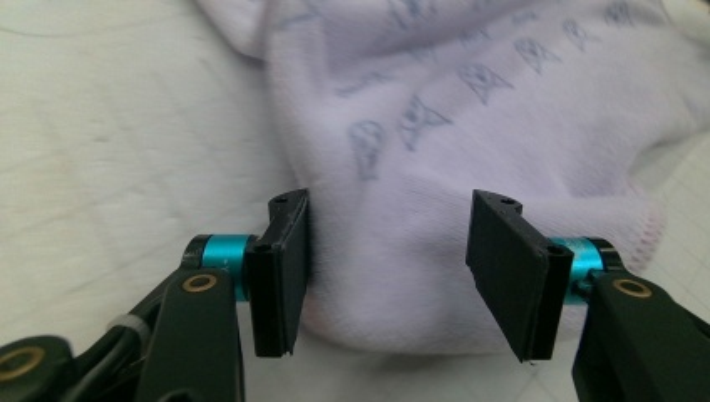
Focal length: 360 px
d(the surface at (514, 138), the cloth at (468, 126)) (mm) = 25
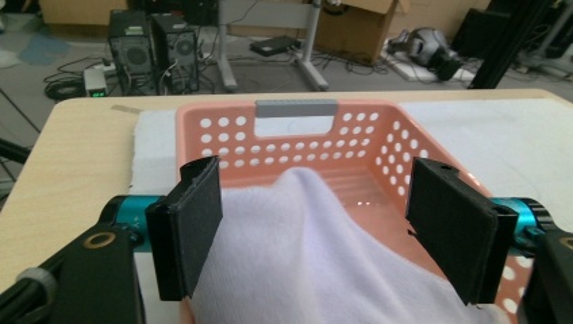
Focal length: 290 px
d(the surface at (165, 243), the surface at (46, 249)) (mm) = 232
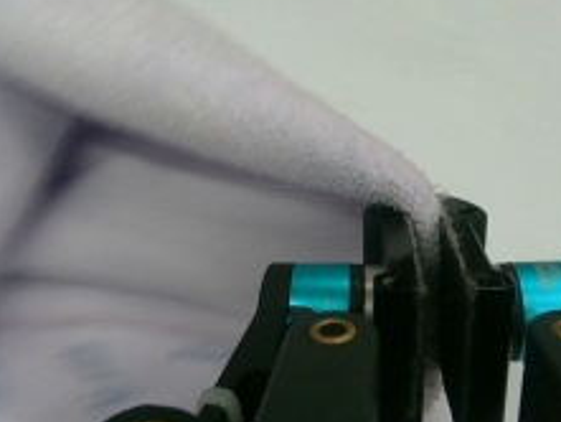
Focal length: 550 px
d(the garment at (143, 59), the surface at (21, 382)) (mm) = 82
